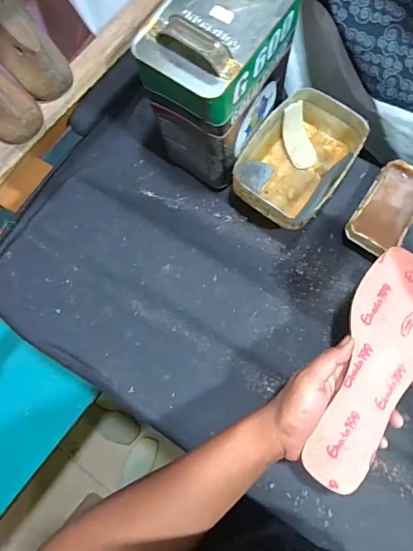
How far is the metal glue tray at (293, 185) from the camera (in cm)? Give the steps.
Edges: (338, 101), (259, 214)
True span ≈ 18.7 cm
Span in the image = √((338 - 259)² + (214 - 101)²) = 138 px
Focal length ≈ 430 px
Depth = focal length · true span / span in the image = 430 · 18.7 / 138 = 58.3 cm
